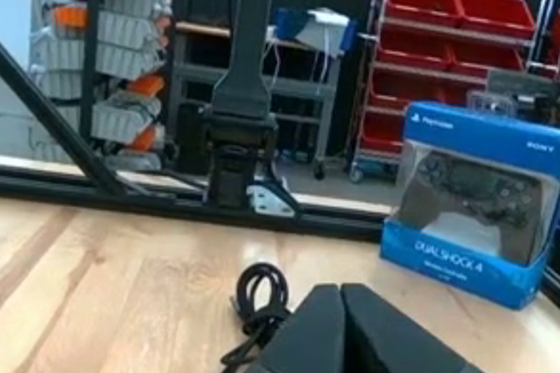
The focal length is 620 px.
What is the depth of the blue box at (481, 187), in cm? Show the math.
True size: about 18.3 cm
Edges: (460, 287), (497, 115)
Size in pixels = sqrt((497 - 460)^2 + (287 - 115)^2) = 176 px
Depth = focal length * true size / size in pixels = 620 * 18.3 / 176 = 64.5 cm
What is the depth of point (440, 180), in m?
0.672
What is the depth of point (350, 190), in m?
3.572
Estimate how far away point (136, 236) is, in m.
0.673
